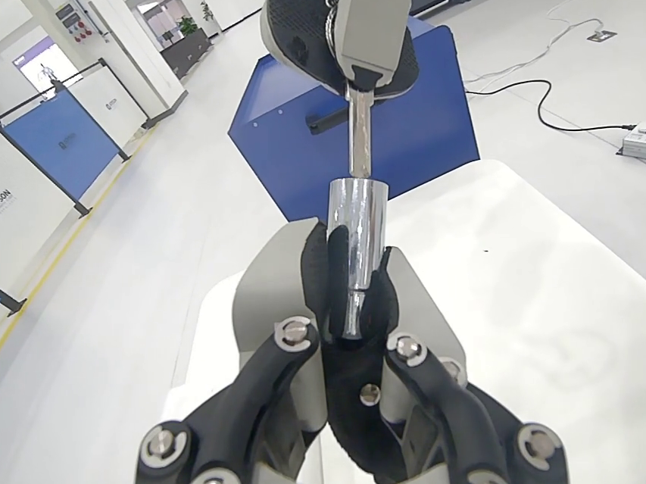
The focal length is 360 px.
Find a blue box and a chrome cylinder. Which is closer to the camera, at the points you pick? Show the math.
Blue box: at (422, 129), depth ≈ 65.2 cm
Chrome cylinder: at (357, 201), depth ≈ 11.9 cm
Depths: 11.9 < 65.2
Closer to the camera: chrome cylinder
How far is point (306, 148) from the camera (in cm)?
65.1
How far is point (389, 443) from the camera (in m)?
0.10
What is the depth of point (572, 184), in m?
1.38
